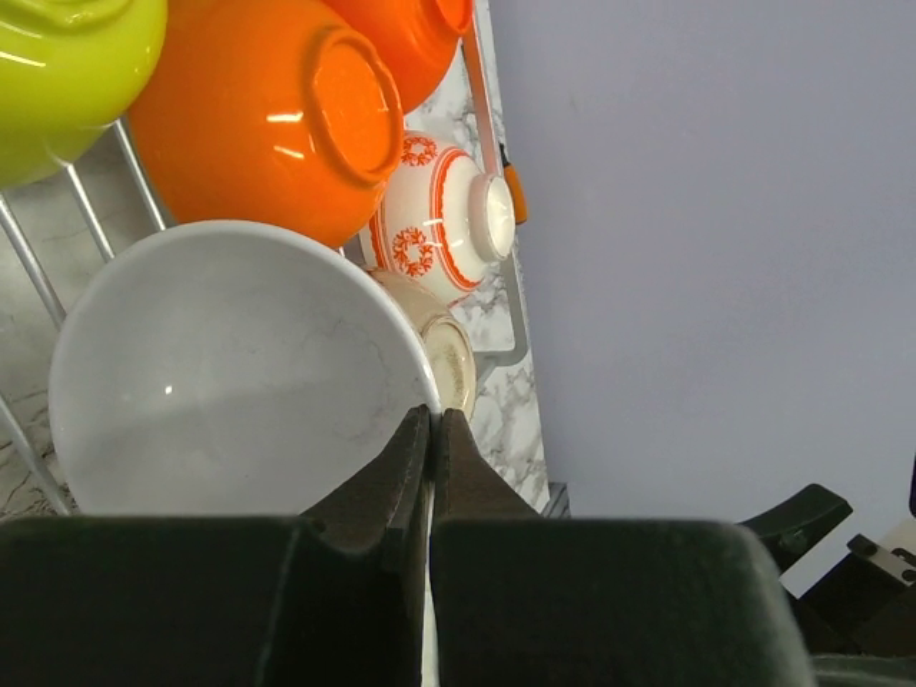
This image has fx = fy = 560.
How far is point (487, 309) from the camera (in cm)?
57.9
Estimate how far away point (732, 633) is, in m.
0.03
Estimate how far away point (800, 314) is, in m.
0.60
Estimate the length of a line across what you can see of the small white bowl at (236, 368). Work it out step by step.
True size: about 9.7 cm
Opposite edges: (52, 367), (430, 367)
Size in pixels = 430 - 52 = 378 px
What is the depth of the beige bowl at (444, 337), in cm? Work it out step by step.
True size: about 7.1 cm
Opposite edges: (402, 274), (473, 403)
Size in pixels = sqrt((473 - 402)^2 + (403 - 274)^2) = 147 px
Distance = focal length * true size / size in pixels = 560 * 7.1 / 147 = 27.0 cm
